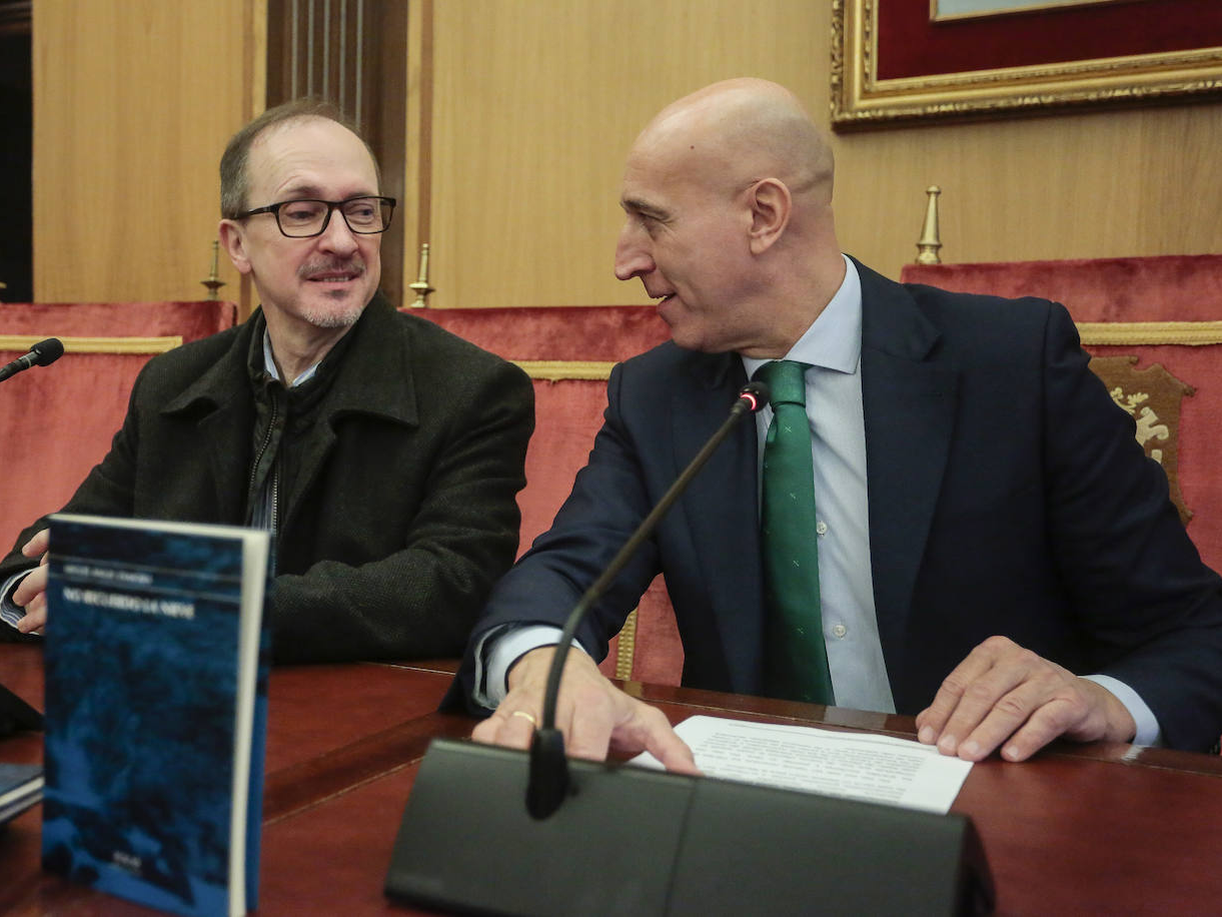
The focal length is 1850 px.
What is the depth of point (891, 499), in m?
1.672
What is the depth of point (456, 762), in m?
1.101
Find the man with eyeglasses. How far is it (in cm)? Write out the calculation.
Location: (315, 420)
Edges: (303, 99), (328, 660)
Size in pixels = √((328 − 303)² + (660 − 99)²) = 562 px
True size ≈ 60.6 cm
Distance = focal length × true size ÷ size in pixels = 1850 × 60.6 ÷ 562 = 199.5 cm
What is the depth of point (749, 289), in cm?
180.7
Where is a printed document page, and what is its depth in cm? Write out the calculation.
Location: (823, 761)
Edges: (634, 758), (963, 780)
Size in pixels = √((963 − 634)² + (780 − 758)²) = 330 px
True size ≈ 22.6 cm
Distance = focal length × true size ÷ size in pixels = 1850 × 22.6 ÷ 330 = 126.7 cm
